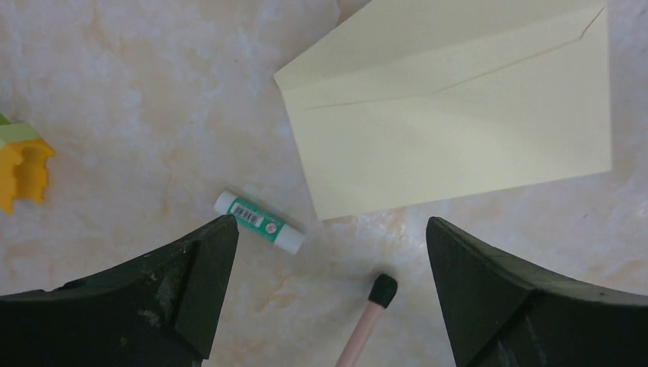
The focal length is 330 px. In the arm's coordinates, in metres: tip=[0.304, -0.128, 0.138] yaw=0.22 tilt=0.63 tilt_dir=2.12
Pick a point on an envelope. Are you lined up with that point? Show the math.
Envelope: pixel (446, 95)
Spot straight below the gripper: (364, 167)
Gap right in the image: about 0.058 m
Gap up in the image: about 0.056 m
Image right, in the arm's axes = (cos(yaw), sin(yaw)) = (cos(0.22), sin(0.22)) = (0.976, 0.218)
Image up, in the arm's axes = (-sin(yaw), cos(yaw)) = (-0.218, 0.976)
Move = gap right * image right + gap up * image up = 0.058 * (0.976, 0.218) + 0.056 * (-0.218, 0.976) = (0.044, 0.067) m
Goal = tip + move = (0.304, -0.128) + (0.044, 0.067) = (0.348, -0.061) m
Length of the move = sqrt(0.044^2 + 0.067^2) = 0.080 m
Lined up (within 0.02 m)? 0.080 >= 0.02, so no
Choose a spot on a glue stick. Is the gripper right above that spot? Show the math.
Glue stick: pixel (264, 223)
Spot straight below the gripper: (364, 167)
Gap right in the image: about -0.081 m
Gap up in the image: about -0.050 m
Image right, in the arm's axes = (cos(yaw), sin(yaw)) = (cos(0.22), sin(0.22)) = (0.976, 0.218)
Image up, in the arm's axes = (-sin(yaw), cos(yaw)) = (-0.218, 0.976)
Move = gap right * image right + gap up * image up = -0.081 * (0.976, 0.218) + (-0.050) * (-0.218, 0.976) = (-0.068, -0.066) m
Goal = tip + move = (0.304, -0.128) + (-0.068, -0.066) = (0.236, -0.194) m
Length of the move = sqrt((-0.068)^2 + (-0.066)^2) = 0.095 m
Lined up (within 0.02 m)? 0.095 >= 0.02, so no
